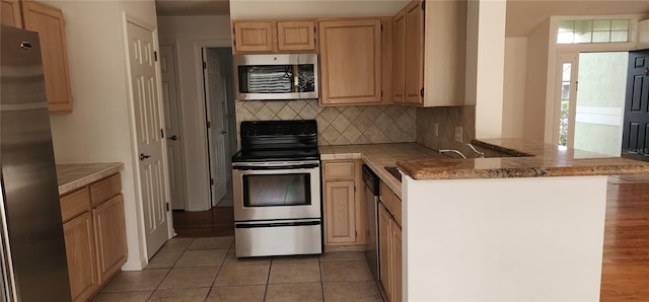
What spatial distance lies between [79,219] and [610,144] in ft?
24.7

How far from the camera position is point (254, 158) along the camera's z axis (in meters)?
3.18

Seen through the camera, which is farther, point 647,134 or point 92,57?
point 647,134

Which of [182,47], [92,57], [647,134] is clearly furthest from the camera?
[647,134]

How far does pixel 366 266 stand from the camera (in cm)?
314

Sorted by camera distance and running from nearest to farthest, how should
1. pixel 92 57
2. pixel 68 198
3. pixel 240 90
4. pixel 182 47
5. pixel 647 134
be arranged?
pixel 68 198 → pixel 92 57 → pixel 240 90 → pixel 182 47 → pixel 647 134

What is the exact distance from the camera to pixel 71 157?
2.98m

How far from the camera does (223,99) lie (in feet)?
18.4

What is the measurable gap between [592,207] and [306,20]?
8.40 ft

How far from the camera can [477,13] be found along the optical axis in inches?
97.0

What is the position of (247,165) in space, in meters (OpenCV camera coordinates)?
(-0.60, 0.12, 3.17)

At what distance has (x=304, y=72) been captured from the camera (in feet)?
11.2

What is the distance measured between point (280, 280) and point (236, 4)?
2.35 meters

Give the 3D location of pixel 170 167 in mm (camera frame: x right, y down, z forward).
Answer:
(-1803, 196, 4746)

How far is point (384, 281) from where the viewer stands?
248 centimetres

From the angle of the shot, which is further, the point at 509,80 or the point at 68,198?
the point at 509,80

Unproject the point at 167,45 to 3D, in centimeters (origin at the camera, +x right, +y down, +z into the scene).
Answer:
(-176, -119, 453)

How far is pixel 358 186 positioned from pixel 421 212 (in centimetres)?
177

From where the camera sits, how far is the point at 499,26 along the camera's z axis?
2449 millimetres

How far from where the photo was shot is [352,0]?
11.9 ft

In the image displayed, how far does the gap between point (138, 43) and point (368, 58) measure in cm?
187

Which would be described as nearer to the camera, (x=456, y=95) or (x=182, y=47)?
(x=456, y=95)

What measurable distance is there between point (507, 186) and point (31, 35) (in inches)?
84.3
